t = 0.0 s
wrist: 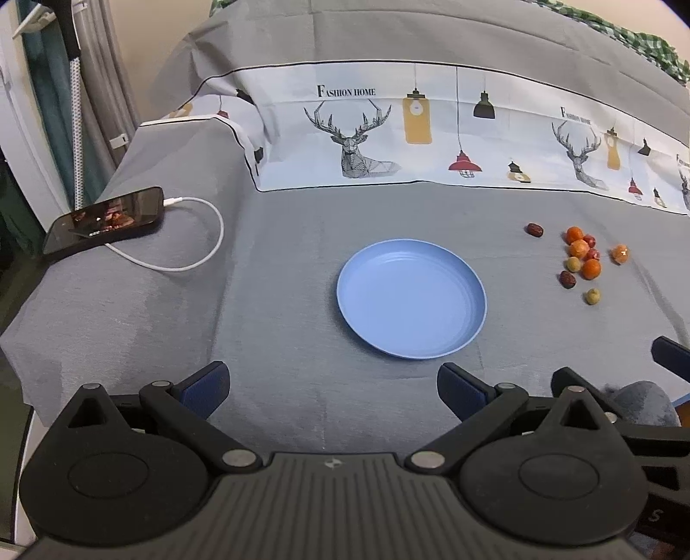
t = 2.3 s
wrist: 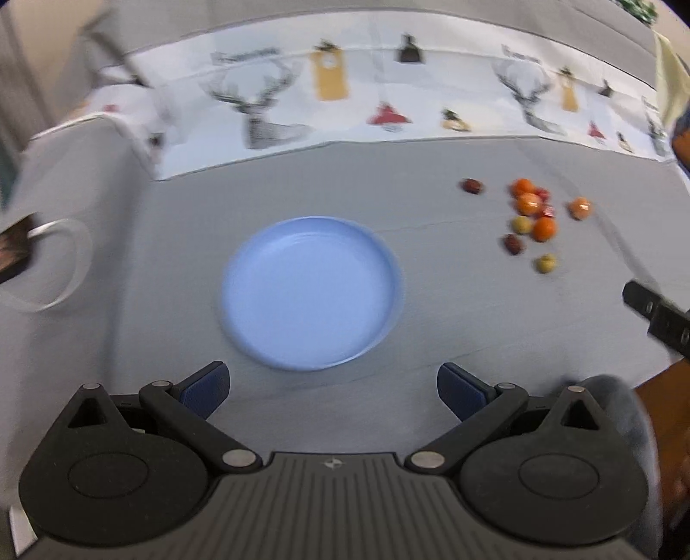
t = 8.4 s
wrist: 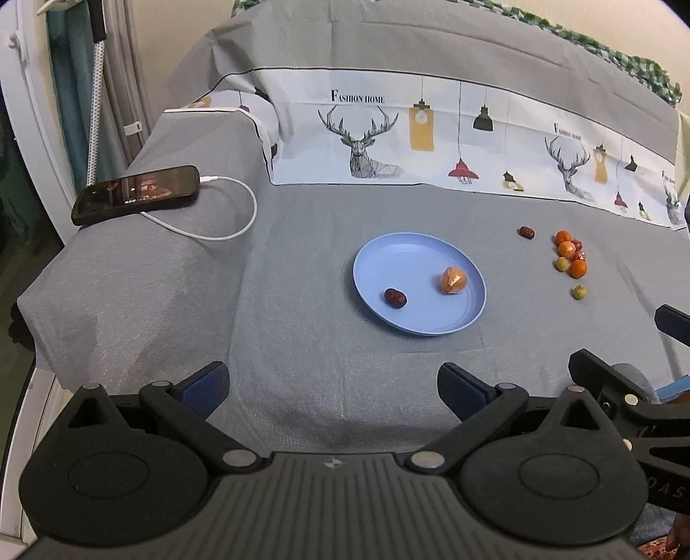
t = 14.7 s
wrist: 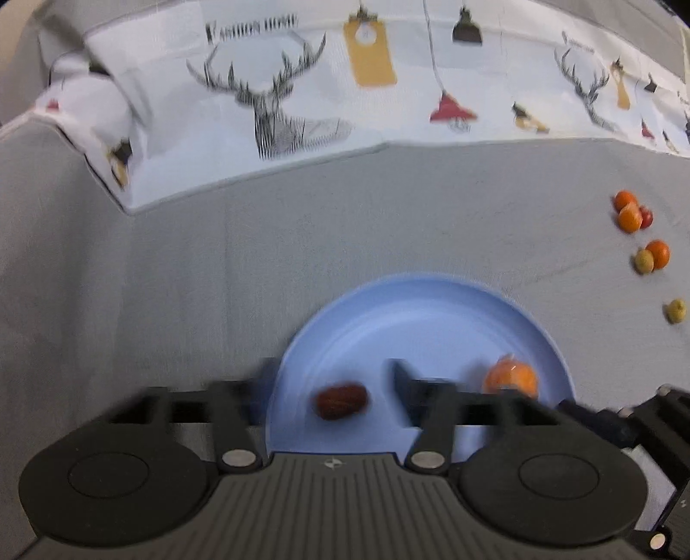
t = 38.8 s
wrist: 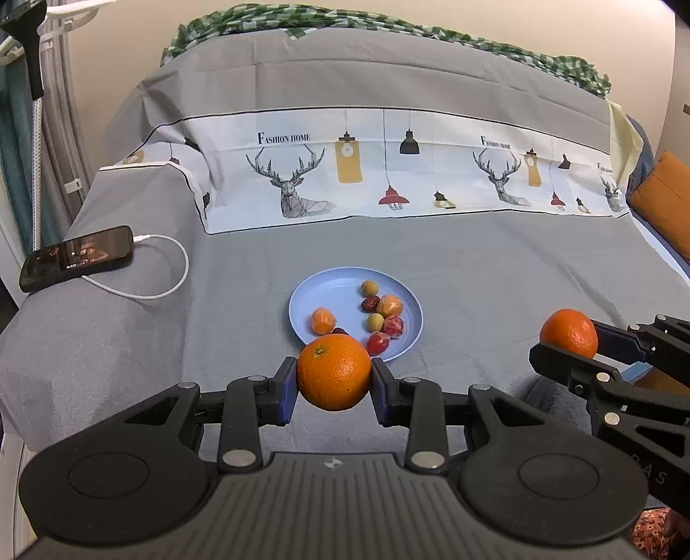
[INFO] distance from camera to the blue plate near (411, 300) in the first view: 42 centimeters.
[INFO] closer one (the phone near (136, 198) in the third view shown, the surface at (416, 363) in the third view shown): The phone near (136, 198) in the third view shown.
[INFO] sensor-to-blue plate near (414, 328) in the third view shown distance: 41 centimeters.
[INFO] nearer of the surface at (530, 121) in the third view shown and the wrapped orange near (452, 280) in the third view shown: The wrapped orange near (452, 280) in the third view shown.
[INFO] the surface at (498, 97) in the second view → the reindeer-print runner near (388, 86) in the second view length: 26 centimeters.
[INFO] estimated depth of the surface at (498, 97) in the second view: 56 centimeters.
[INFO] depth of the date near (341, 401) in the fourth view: 18 centimeters.
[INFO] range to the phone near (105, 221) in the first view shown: 28 centimeters.
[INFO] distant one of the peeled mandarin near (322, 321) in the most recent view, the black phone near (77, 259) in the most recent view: The peeled mandarin.
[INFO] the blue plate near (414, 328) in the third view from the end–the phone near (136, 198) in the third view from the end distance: 38 centimeters.
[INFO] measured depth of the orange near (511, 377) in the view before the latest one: 16 centimeters.
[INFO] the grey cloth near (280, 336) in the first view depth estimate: 39 centimeters.
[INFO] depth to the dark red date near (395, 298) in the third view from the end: 43 centimeters.
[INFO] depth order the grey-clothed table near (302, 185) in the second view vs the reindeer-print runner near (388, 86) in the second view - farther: The reindeer-print runner.
